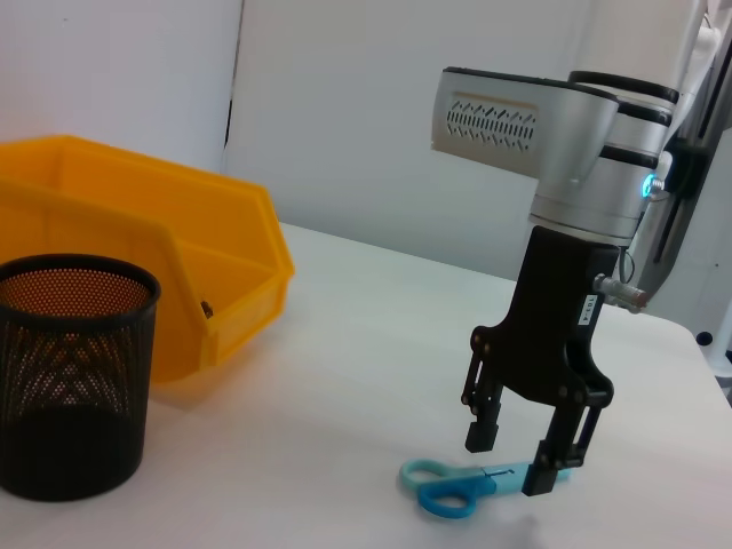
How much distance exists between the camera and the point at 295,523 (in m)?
0.372

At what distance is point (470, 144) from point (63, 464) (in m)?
0.258

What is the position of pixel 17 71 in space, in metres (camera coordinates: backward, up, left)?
(-0.510, 0.150, 0.247)

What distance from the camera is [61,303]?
38.6 centimetres

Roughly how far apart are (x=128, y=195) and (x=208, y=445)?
23.7cm

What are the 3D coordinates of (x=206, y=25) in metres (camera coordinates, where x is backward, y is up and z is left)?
(-0.751, 0.270, 0.163)

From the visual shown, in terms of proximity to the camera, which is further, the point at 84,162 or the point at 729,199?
the point at 729,199

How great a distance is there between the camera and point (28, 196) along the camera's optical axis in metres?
0.431

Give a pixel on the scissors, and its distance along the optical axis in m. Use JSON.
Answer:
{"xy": [450, 493], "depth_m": 0.413}

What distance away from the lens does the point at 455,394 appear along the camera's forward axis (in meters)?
0.539

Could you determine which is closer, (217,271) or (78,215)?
(78,215)

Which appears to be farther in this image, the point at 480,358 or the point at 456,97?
the point at 480,358

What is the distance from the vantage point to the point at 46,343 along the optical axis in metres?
0.323

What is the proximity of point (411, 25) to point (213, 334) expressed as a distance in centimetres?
50.8

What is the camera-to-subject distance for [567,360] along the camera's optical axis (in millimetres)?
358

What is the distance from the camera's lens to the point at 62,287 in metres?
0.384

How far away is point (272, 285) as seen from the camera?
0.516 meters

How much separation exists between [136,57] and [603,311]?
553mm
